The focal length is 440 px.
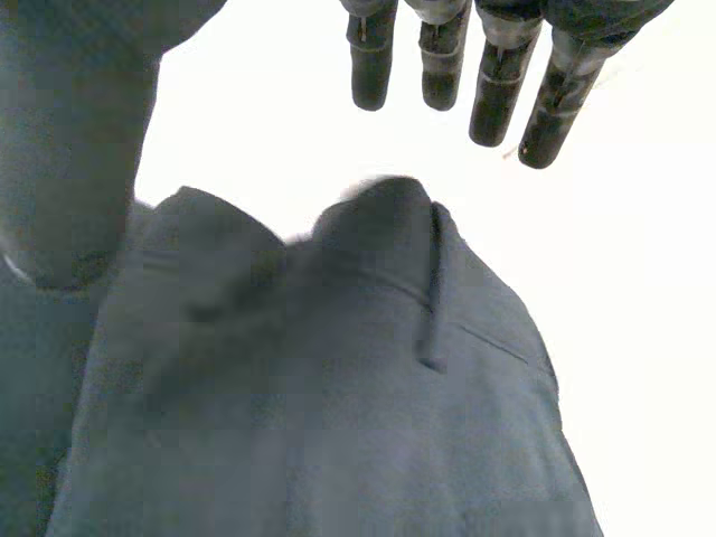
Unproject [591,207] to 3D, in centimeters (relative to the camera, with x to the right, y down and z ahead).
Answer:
(39.0, -9.5, 72.1)

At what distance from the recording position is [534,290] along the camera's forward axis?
60.4 cm

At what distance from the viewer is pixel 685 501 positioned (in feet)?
1.696

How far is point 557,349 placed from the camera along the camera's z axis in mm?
522

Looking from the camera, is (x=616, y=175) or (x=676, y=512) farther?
(x=616, y=175)

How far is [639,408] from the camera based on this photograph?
0.581 meters

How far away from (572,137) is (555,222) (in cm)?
16.2

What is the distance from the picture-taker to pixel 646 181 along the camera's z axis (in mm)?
666

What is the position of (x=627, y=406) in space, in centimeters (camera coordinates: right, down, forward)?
(36.0, 18.7, 57.5)

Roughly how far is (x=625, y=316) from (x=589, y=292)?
0.212 ft

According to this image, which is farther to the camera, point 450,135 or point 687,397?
point 450,135

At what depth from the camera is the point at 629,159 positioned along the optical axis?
2.288 ft

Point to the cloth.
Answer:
(336, 391)

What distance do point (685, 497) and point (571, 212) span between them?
430 millimetres

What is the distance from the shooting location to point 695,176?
0.617m

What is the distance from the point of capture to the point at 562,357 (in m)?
0.517

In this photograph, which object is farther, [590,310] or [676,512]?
[590,310]

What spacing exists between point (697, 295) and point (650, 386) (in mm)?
134
